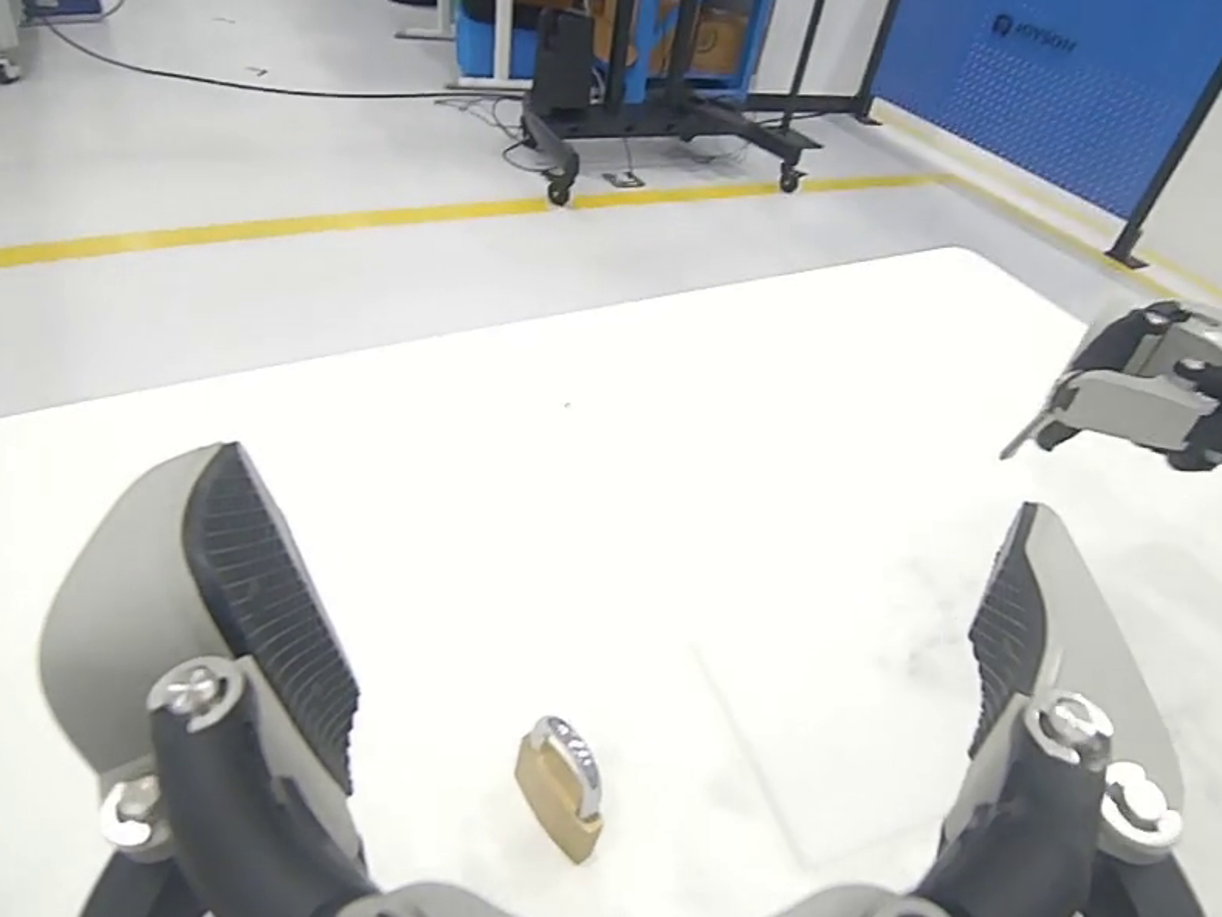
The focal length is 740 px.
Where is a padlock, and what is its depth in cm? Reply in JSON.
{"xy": [561, 793], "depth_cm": 27.1}
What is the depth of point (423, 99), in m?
2.765
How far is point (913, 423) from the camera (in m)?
0.544
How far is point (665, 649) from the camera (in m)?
0.361
